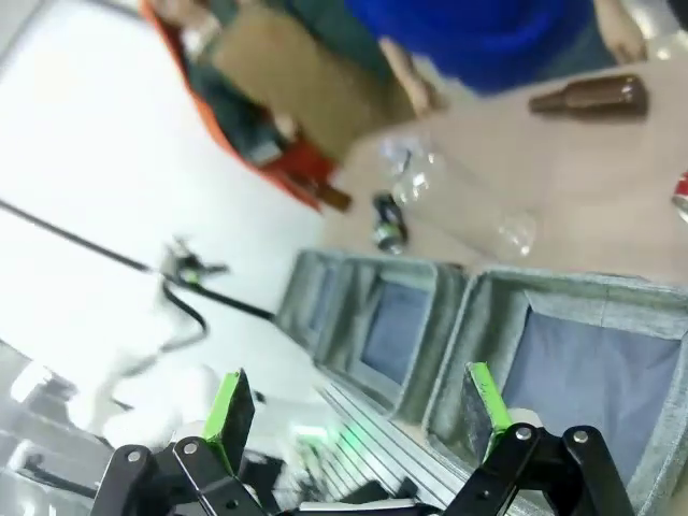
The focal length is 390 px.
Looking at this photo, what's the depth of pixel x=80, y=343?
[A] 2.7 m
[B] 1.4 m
B
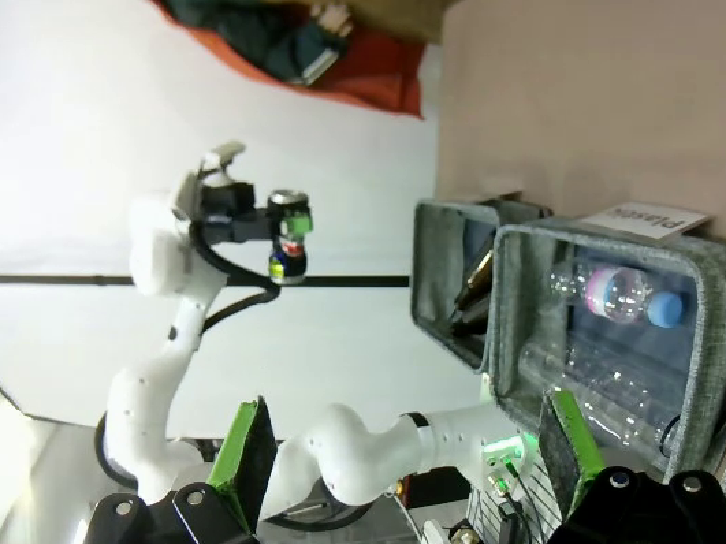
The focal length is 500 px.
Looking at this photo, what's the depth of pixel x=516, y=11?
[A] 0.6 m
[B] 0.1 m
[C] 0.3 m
A
